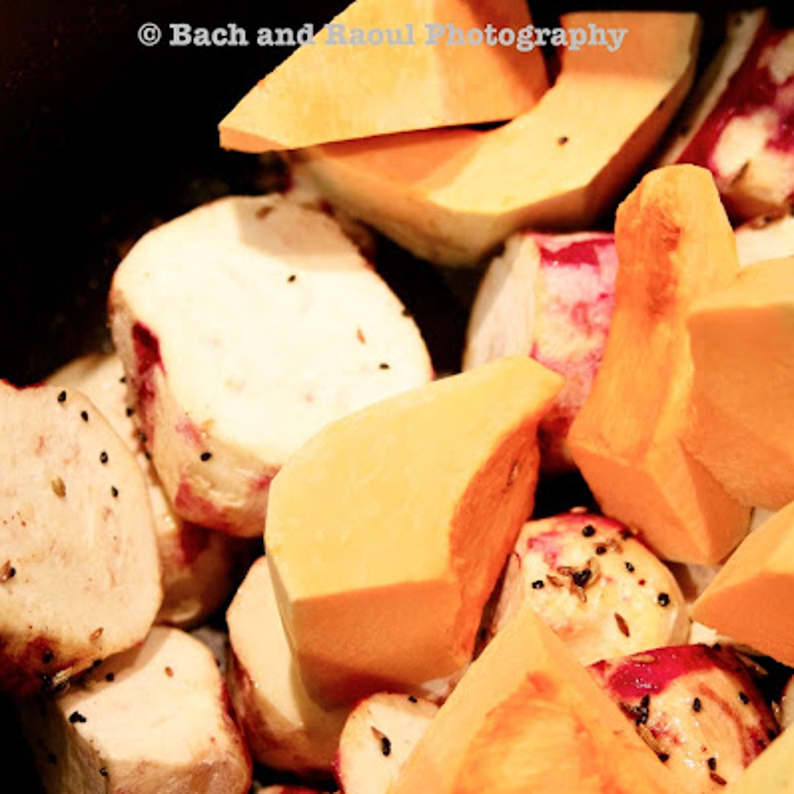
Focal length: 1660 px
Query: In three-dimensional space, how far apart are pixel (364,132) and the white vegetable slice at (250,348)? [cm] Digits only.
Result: 4
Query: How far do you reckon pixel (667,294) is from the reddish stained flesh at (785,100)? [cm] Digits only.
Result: 6
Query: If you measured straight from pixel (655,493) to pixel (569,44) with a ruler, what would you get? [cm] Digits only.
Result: 9
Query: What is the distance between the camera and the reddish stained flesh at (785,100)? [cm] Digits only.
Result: 29
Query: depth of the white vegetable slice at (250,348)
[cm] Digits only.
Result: 28
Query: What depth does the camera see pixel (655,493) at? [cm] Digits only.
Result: 26
